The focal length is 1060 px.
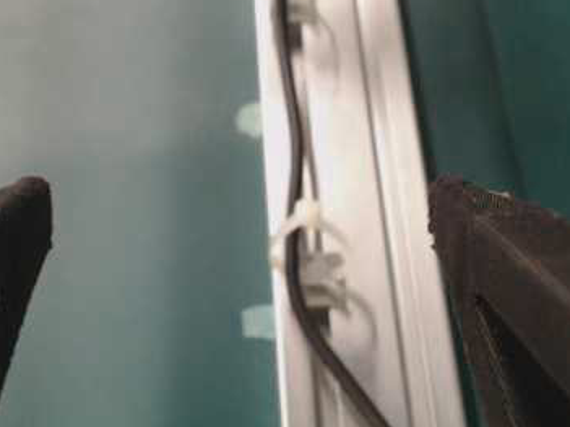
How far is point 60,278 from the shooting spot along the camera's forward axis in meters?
0.399

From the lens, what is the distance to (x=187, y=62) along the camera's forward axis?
45.2cm

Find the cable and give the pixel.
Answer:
(297, 140)

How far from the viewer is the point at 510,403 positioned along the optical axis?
12.7 centimetres

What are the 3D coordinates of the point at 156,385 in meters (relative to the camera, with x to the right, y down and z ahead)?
(-0.046, 0.061, 0.377)

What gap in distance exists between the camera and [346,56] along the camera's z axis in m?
0.425

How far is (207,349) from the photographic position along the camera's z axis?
0.384 m

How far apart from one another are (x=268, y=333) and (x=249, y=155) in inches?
3.12

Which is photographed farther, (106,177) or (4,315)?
(106,177)

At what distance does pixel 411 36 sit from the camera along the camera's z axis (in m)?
0.457

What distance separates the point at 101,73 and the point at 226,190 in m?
0.081

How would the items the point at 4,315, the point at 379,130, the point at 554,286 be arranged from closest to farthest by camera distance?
the point at 554,286
the point at 4,315
the point at 379,130

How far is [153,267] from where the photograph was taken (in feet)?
1.317

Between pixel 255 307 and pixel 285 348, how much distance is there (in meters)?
0.039

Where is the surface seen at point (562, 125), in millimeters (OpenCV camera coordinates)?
(113, -36, 434)

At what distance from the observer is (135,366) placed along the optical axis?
1.249 feet

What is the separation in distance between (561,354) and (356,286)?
0.866 ft

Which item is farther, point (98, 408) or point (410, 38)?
point (410, 38)
